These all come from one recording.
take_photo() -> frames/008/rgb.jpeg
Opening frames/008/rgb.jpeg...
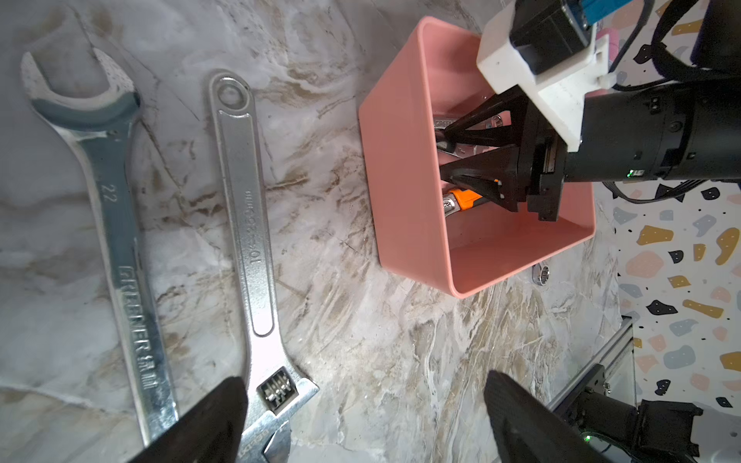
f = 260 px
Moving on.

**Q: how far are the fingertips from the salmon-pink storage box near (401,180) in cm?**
12.1cm

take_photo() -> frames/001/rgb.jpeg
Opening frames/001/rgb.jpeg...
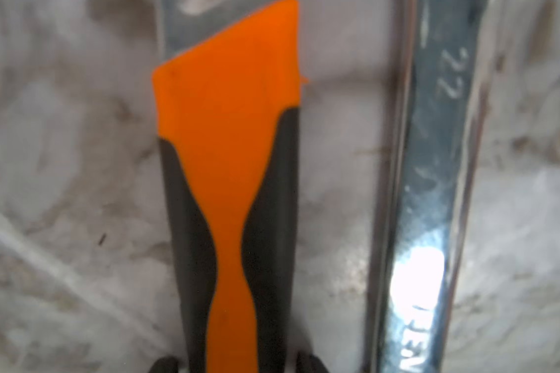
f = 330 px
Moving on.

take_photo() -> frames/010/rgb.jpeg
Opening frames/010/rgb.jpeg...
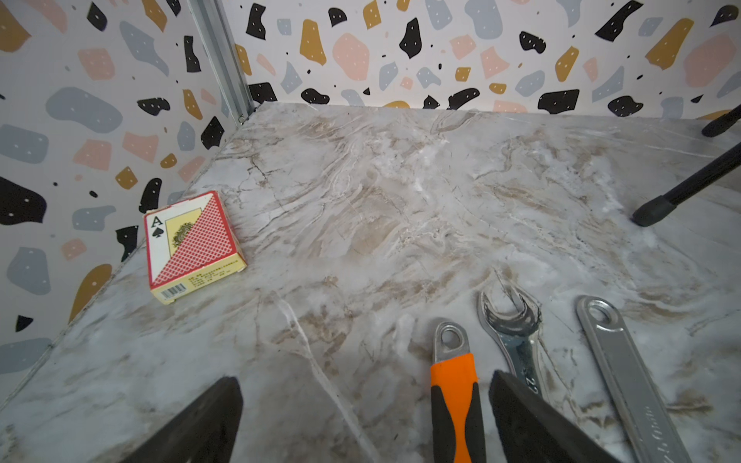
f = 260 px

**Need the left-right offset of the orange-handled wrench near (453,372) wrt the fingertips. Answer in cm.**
right by 5.3cm

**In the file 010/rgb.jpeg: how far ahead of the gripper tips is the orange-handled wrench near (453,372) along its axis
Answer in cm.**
4.5cm

